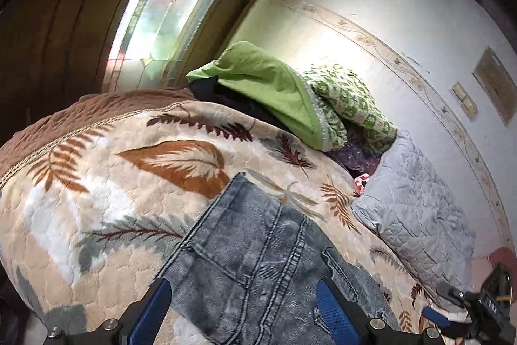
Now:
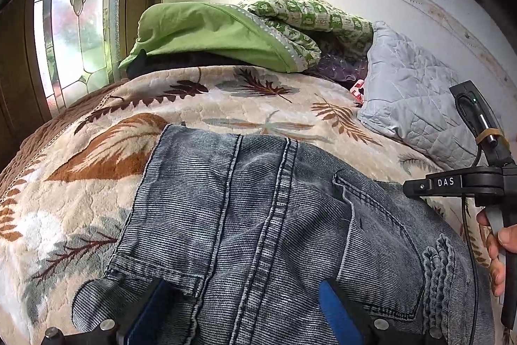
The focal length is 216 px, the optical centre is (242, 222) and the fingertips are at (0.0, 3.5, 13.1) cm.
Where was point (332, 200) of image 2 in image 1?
[322, 263]
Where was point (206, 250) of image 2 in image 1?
[252, 264]
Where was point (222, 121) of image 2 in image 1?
[259, 175]
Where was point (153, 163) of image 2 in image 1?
[226, 196]
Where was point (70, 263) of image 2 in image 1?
[138, 238]
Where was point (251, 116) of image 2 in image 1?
[278, 180]
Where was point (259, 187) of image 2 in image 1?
[287, 241]
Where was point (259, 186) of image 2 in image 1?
[287, 240]
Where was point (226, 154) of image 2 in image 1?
[273, 213]
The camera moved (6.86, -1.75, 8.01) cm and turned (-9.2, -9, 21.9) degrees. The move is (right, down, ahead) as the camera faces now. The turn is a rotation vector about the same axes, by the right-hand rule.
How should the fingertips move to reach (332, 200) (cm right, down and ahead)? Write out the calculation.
Same point in image 1: (322, 263)
Lens distortion: too large to triangulate
Estimated depth ≈ 13.3 cm
Right of the camera ≈ 5.9 cm
Down from the camera ≈ -1.5 cm
From the fingertips = (right, down, depth) − fingertips = (5.9, -1.5, 13.3) − (0.0, 3.5, 13.1) = (5.9, -5.0, 0.2) cm
Between the fingers? no
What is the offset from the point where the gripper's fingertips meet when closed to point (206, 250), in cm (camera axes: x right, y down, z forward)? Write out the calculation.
Same point in image 1: (252, 264)
Lens distortion: small
Without the rotation = (252, 264) rotated by (9.2, 9, -21.9) degrees = (294, 217)
Parallax in x = 294 − 206 = 88 px
Pixels from centre = 294 − 242 = 52 px
Depth = (focal length × move right − pixels from centre × move ahead) / parallax = (216 × 6.86 − 52 × 8.01) / 88 = (1481.76 − 416.52) / 88 = 1065.24 / 88 = 12.1 cm
Right of the camera = (x − centre x) × depth / focal length = (206 − 242) × 12.1 / 216 = -2.0 cm
Down from the camera = (y − centre y) × depth / focal length = (250 − 222) × 12.1 / 216 = 1.6 cm
From the fingertips = (right, down, depth) − fingertips = (-2.0, 1.6, 12.1) − (0.0, 3.5, 13.1) = (-2.0, -1.9, -1.0) cm
Between the fingers? no
